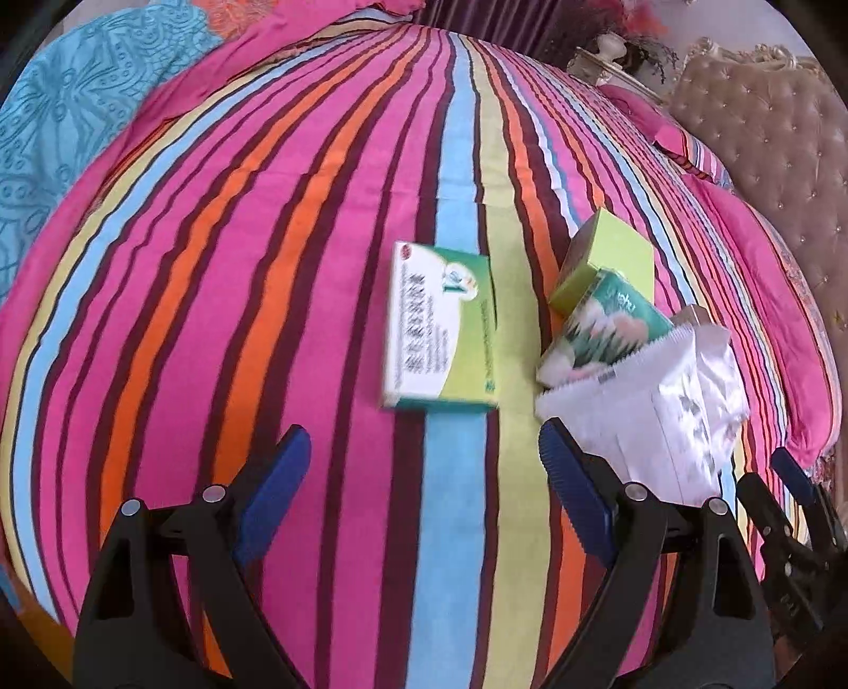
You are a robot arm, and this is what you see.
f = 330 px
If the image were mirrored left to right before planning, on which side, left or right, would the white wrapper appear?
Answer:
Left.
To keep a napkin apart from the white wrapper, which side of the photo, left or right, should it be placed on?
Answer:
Left.
